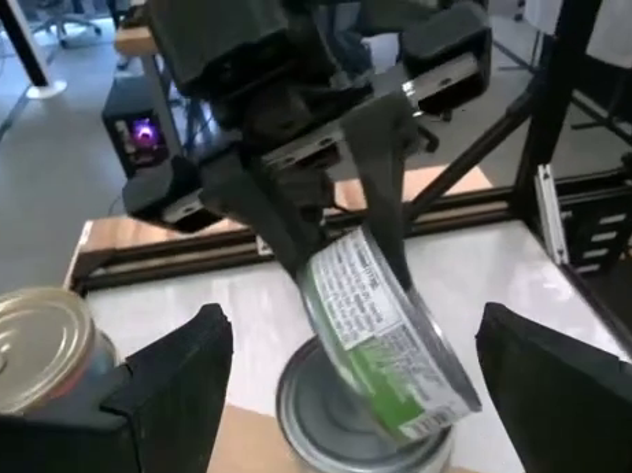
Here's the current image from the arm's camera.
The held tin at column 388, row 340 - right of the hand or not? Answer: yes
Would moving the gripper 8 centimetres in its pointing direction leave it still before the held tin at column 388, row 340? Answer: no
